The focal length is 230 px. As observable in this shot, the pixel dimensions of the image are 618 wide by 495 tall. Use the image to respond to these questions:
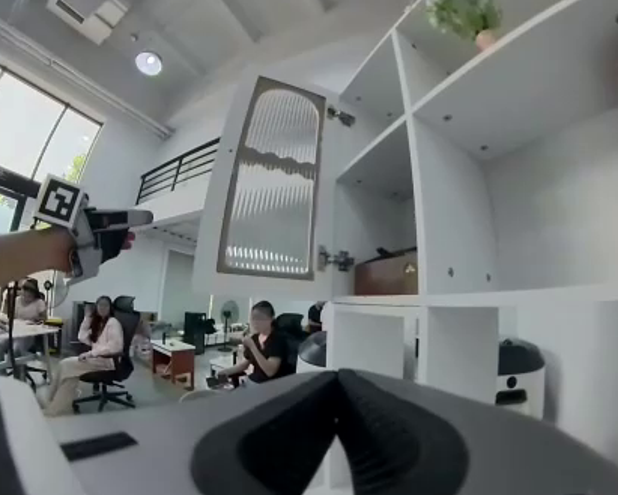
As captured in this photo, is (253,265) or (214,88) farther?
(214,88)

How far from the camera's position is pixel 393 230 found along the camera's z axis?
2.048ft

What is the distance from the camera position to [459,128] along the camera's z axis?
0.335 metres

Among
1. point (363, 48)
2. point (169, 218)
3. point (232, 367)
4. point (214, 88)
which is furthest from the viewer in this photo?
point (214, 88)

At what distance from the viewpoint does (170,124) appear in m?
4.458

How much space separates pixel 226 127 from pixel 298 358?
1051 millimetres

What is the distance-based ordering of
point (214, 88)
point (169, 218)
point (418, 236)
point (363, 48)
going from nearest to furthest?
point (418, 236) < point (363, 48) < point (169, 218) < point (214, 88)

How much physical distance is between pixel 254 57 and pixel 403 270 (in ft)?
16.189

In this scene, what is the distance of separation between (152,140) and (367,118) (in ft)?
19.248

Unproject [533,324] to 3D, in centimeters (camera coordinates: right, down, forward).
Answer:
(123.7, 42.5, 86.2)

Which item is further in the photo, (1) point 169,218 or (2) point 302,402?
(1) point 169,218

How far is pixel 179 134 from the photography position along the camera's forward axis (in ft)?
13.695

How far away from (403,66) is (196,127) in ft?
15.245

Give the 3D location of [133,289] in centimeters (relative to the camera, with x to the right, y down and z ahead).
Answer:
(-392.2, 88.0, 442.3)

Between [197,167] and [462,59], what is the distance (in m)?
3.972

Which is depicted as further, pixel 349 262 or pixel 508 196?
pixel 349 262

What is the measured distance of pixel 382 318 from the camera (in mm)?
537

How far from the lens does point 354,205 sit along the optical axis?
58.9 centimetres

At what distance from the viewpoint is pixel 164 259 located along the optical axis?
5211 mm

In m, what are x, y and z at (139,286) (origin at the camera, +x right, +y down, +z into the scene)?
(-3.857, 0.833, 4.560)

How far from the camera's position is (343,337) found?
49.0cm

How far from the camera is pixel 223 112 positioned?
356.9 cm

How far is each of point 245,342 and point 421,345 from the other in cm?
172.2
